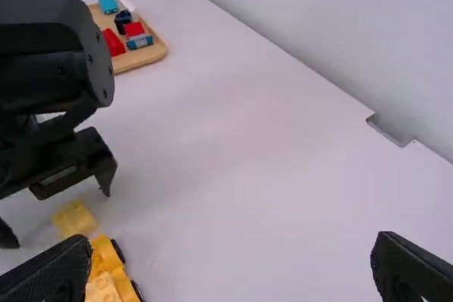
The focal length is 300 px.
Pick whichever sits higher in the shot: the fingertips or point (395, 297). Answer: the fingertips
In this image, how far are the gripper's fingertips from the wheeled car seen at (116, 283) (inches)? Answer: 8.2 inches
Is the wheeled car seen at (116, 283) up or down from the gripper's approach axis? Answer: down
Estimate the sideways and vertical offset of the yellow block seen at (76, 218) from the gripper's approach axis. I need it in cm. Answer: left by 16.6 centimeters; down by 13.6 centimeters
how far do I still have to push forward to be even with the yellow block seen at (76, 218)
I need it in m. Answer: 0.173 meters
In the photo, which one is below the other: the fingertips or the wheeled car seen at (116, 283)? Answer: the wheeled car seen at (116, 283)
